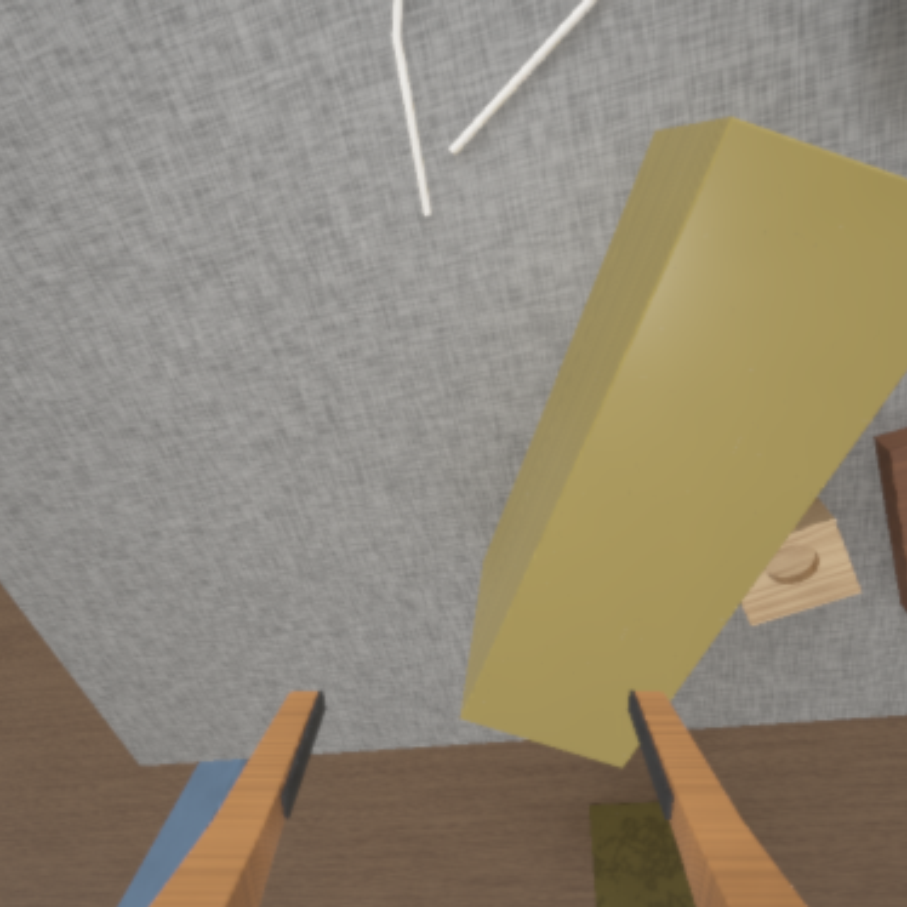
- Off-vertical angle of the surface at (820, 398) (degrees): 90
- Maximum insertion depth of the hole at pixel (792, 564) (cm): 0.6
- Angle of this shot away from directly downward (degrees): 28
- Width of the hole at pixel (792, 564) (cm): 2.8
